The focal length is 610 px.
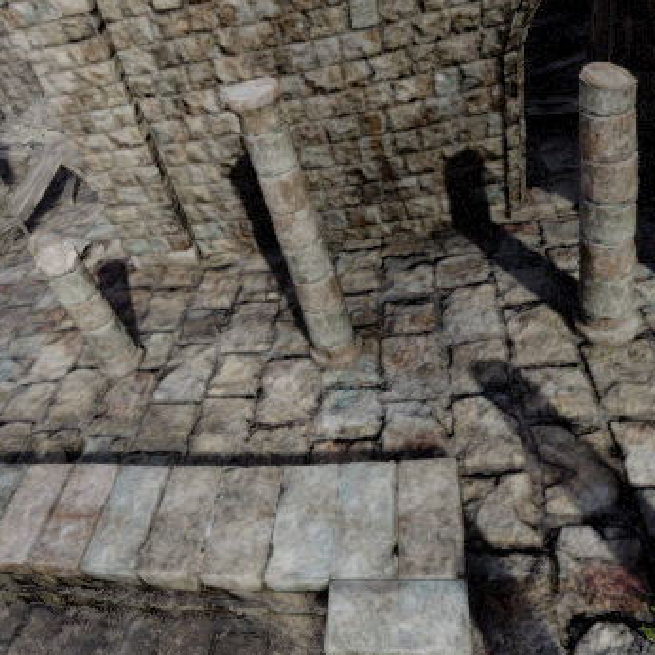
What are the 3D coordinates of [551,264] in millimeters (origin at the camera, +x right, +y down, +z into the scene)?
(3268, -985, 8936)

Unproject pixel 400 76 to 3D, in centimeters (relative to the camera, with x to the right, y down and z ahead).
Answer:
(108, -375, 859)

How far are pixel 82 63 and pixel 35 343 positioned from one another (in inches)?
191

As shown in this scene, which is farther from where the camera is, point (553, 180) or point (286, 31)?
point (553, 180)

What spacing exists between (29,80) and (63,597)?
705 inches

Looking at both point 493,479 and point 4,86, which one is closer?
point 493,479

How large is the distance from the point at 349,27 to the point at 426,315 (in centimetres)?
428

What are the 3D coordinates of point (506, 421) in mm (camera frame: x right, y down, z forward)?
(2021, 1001, 7198)

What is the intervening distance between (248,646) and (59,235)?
9221mm

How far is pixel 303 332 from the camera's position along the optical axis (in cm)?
918

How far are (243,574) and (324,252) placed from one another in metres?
3.57

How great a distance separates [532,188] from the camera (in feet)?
33.8

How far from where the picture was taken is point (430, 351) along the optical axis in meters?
8.30

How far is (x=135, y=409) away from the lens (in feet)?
28.6

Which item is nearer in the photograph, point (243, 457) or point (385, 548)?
point (385, 548)

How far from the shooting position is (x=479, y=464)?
6890 millimetres

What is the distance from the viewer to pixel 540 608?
19.0ft

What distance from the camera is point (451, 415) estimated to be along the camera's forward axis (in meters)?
7.45

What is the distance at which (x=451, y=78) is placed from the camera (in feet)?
28.0

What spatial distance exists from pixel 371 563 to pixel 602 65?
530 centimetres

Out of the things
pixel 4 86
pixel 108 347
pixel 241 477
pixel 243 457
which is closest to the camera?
pixel 241 477

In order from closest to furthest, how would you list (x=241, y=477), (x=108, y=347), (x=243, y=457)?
(x=241, y=477), (x=243, y=457), (x=108, y=347)

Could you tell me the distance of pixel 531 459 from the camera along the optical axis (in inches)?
268
